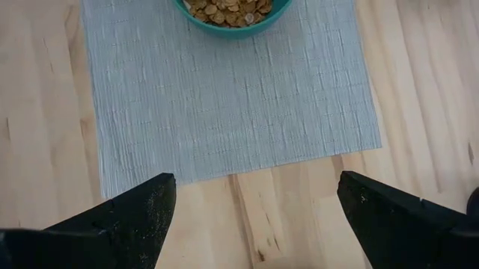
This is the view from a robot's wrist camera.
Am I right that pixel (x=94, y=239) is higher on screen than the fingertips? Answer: No.
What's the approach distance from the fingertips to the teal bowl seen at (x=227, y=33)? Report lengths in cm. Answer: 21.0 centimetres.
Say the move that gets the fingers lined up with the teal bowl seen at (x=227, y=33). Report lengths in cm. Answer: Left: 2.3 centimetres and up: 6.9 centimetres.
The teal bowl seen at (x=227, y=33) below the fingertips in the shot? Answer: No.
